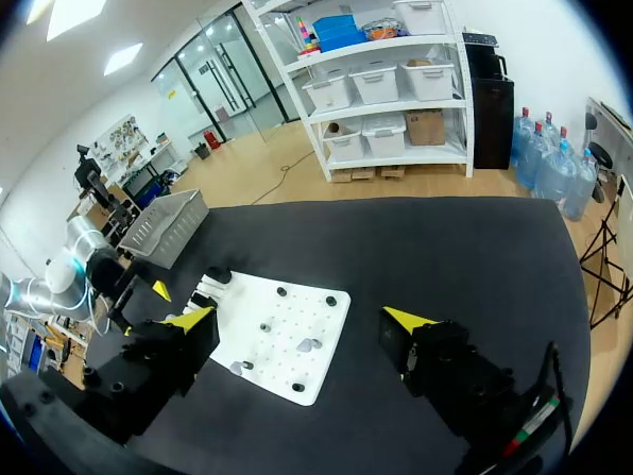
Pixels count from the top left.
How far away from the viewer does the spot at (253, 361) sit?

Looks like 266 millimetres.

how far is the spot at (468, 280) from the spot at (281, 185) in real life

approx 1996 millimetres

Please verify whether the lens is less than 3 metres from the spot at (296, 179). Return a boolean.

True

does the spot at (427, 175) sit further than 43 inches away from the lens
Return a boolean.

True

